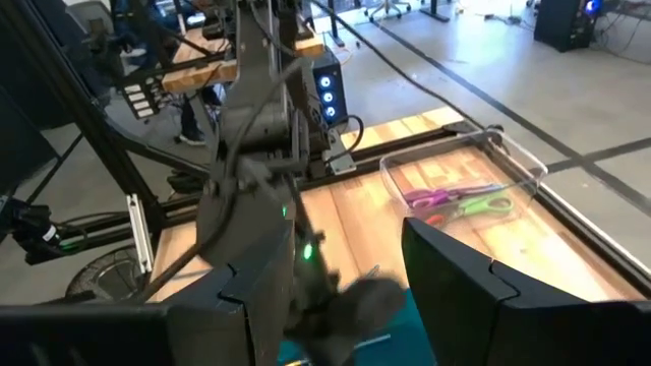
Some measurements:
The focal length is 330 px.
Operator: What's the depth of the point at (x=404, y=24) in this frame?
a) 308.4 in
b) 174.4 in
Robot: b
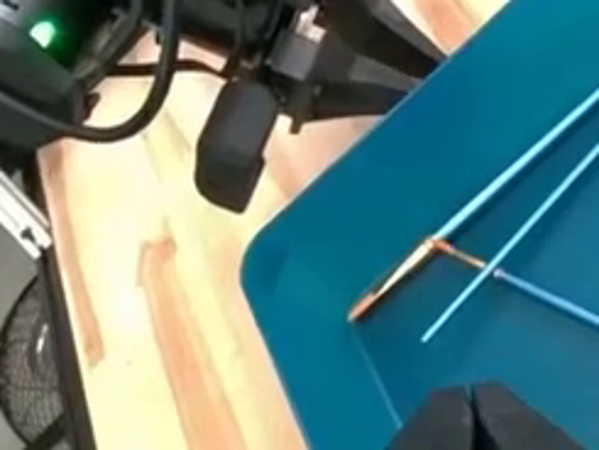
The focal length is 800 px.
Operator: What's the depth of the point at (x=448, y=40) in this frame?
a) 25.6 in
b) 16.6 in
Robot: b
